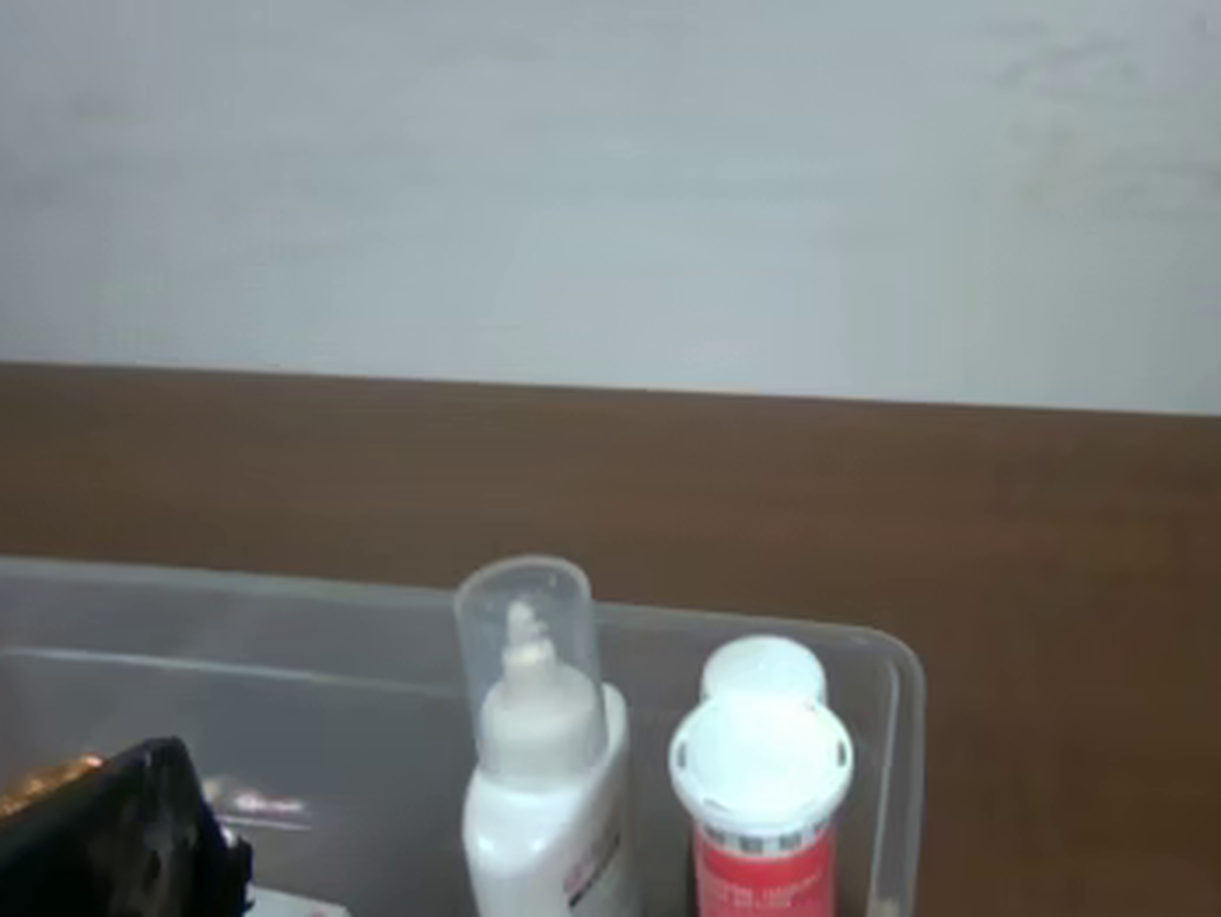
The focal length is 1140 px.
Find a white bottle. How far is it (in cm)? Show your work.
Position in the image: (544, 803)
Endpoints: (466, 796), (623, 783)
Apparent size = sqrt((623 - 466)^2 + (796 - 783)^2) = 158 px
Physical size: about 3.6 cm
Depth = focal length * physical size / apparent size = 1140 * 3.6 / 158 = 26.0 cm
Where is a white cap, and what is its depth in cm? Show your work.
Position in the image: (764, 666)
Endpoints: (705, 665), (824, 669)
Apparent size = sqrt((824 - 705)^2 + (669 - 665)^2) = 119 px
Physical size: about 2.8 cm
Depth = focal length * physical size / apparent size = 1140 * 2.8 / 119 = 26.8 cm
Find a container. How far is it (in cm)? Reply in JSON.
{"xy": [1, 666], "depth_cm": 36.8}
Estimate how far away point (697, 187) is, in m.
0.627
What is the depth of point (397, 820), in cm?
37.0
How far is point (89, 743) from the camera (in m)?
0.379
